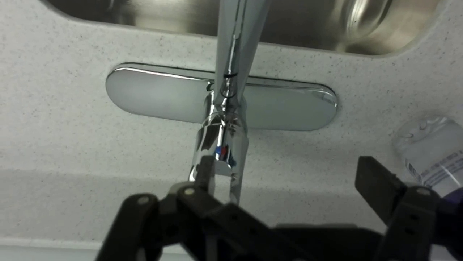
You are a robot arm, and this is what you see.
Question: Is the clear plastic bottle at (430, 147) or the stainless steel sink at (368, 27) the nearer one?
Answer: the clear plastic bottle

